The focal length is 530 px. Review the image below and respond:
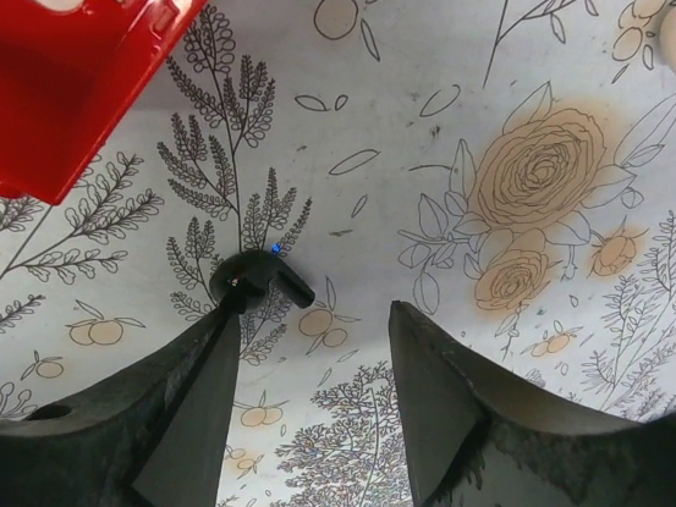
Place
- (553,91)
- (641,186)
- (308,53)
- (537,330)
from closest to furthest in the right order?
(308,53), (553,91), (641,186), (537,330)

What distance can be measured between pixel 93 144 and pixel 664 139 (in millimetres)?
155

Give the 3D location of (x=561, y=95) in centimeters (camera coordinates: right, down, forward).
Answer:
(5.7, -4.0, 13.6)

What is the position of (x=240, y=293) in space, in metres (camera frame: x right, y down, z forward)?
(-0.026, 0.011, 0.140)

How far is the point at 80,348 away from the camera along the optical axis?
141mm

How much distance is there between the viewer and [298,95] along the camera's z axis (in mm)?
114

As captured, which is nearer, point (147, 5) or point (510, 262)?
point (147, 5)

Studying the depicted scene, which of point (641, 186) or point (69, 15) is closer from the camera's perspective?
point (69, 15)

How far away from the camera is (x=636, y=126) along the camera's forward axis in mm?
150

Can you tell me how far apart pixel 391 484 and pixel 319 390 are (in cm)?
9.5

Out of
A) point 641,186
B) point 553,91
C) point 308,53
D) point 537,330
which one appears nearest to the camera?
point 308,53

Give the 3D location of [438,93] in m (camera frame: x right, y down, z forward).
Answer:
(0.023, -0.038, 0.125)

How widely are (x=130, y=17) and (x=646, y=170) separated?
5.87 inches

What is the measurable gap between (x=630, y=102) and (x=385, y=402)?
12.9 centimetres

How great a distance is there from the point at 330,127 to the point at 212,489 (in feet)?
0.275

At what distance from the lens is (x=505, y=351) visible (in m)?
0.205

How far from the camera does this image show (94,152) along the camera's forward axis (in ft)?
0.244

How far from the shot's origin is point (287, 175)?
0.126m

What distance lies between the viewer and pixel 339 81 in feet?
0.377

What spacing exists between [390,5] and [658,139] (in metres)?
0.097

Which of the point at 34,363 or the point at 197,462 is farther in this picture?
the point at 34,363

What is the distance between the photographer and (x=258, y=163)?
12.2cm

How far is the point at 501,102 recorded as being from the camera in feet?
0.431
